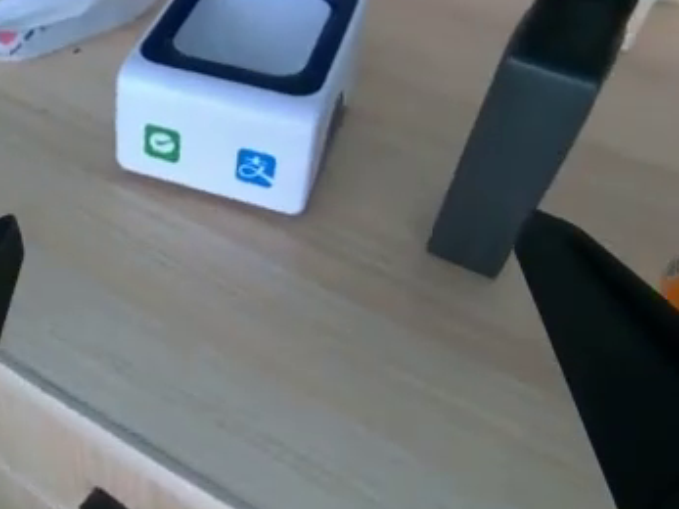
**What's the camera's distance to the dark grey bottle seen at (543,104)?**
23.3 centimeters

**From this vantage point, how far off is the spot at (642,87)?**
42.8 centimeters

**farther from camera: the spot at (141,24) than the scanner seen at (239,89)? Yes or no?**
yes

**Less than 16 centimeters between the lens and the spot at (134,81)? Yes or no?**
no

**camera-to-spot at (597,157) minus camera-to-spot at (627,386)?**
27.6 centimeters

